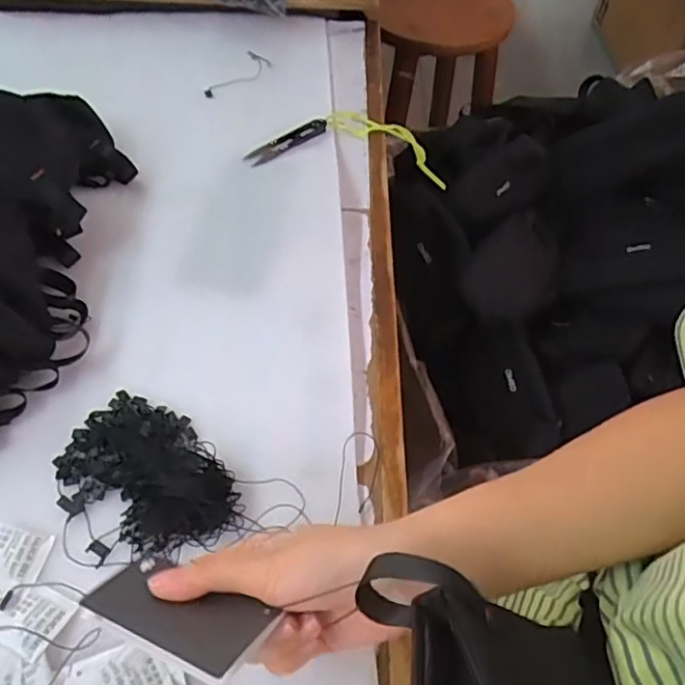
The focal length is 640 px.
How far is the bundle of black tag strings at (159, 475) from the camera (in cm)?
42.6
